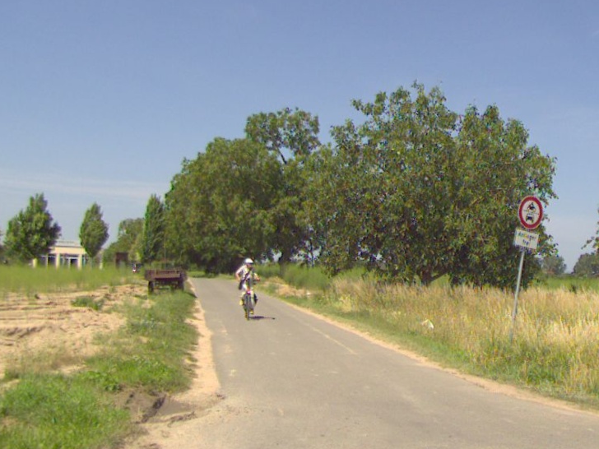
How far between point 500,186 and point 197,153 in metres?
44.4

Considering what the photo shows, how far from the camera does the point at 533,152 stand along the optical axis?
3171 cm

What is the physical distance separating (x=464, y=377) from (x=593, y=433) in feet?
14.1

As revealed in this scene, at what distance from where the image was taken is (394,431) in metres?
8.36

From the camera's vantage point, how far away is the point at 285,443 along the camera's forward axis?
25.8ft

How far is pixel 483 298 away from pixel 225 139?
43.4m

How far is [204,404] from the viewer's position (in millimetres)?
10198

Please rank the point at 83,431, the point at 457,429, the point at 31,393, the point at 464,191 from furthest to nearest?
the point at 464,191, the point at 31,393, the point at 457,429, the point at 83,431

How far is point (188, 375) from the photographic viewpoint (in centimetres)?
1247

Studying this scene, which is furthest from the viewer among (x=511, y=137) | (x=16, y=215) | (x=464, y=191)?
(x=16, y=215)

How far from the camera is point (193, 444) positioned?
7695 millimetres

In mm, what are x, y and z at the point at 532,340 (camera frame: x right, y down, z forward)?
(4005, 1893, 13473)

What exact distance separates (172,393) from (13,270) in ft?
66.6

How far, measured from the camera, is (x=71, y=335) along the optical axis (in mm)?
16205

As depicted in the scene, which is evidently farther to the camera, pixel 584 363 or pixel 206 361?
pixel 206 361

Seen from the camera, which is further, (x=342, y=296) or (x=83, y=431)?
(x=342, y=296)

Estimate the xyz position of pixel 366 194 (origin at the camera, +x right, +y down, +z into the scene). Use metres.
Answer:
(2.52, -1.05, 30.04)

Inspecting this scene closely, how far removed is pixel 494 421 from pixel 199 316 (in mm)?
15314

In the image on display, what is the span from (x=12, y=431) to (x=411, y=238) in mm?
24511

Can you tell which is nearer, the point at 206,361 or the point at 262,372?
the point at 262,372

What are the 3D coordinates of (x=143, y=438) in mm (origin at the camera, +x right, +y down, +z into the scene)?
(-1493, 1999, 7927)

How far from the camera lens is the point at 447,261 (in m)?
30.3

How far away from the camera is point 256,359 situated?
14493 millimetres
